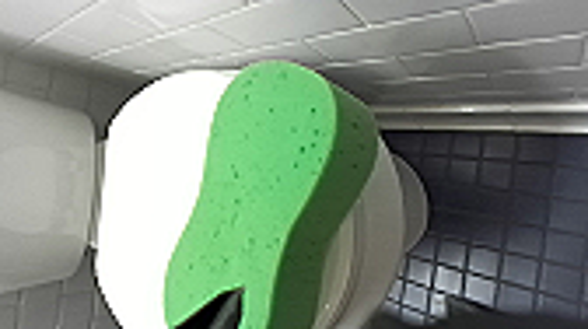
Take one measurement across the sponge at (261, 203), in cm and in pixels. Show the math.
Real span ≈ 10.9 cm
Endpoints: (200, 185), (338, 227)
Span in the image = √((338 - 200)² + (227 - 185)²) = 144 px
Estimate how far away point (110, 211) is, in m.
0.480
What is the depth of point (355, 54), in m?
0.347
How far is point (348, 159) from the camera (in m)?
0.187
